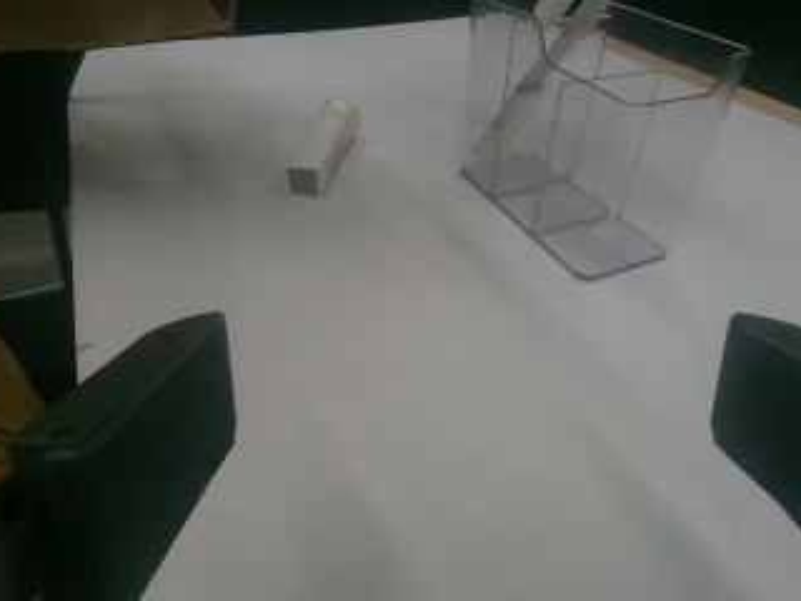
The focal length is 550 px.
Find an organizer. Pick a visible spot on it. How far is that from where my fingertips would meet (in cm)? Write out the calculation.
Where the fingertips would meet: pixel (458, 331), depth ≈ 11.2 cm
Organizer: pixel (602, 93), depth ≈ 21.6 cm
Ahead = object depth − fingertip depth = 21.6 − 11.2 = 10.4 cm
Right of the fingertips ≈ 6.6 cm
Down from the fingertips ≈ -8.9 cm
Distance = √(ahead² + right² + down²) = √(10.4² + 6.6² + (-8.9)²) = 15.2 cm
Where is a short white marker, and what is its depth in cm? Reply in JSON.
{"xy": [314, 164], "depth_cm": 30.4}
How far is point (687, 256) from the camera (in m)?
0.284
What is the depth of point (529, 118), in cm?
26.3
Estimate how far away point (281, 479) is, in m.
0.177
